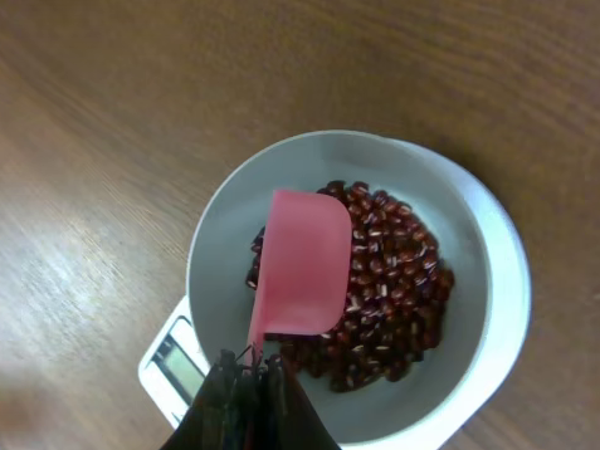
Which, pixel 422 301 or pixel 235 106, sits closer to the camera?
pixel 422 301

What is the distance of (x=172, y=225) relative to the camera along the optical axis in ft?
0.951

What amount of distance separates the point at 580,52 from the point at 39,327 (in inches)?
16.27

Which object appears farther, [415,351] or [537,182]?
[537,182]

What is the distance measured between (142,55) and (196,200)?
14.0 cm

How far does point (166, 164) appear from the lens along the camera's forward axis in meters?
0.300

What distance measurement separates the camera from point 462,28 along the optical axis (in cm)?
24.2

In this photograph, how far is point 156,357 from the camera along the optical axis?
258mm

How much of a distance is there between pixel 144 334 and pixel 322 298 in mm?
226

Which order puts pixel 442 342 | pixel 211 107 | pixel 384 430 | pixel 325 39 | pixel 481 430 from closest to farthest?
pixel 384 430 → pixel 442 342 → pixel 481 430 → pixel 325 39 → pixel 211 107

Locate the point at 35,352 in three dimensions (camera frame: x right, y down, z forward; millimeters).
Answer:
(-221, 107, 320)

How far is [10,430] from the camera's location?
0.317m

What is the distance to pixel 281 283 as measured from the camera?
101 mm

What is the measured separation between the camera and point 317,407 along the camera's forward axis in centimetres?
17.6

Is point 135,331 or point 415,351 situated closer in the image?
point 415,351

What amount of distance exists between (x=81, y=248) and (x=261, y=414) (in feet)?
0.974

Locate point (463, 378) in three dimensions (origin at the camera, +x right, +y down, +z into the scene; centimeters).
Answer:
(5.3, 5.0, 13.8)

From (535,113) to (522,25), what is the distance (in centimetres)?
5.1

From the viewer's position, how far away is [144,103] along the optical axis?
1.037 feet

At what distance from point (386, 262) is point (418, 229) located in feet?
0.067

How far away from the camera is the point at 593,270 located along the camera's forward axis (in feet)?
0.676

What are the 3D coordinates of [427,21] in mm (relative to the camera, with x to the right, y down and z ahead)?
(75, -121, 250)

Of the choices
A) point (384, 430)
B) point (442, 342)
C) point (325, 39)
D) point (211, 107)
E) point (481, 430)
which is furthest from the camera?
point (211, 107)
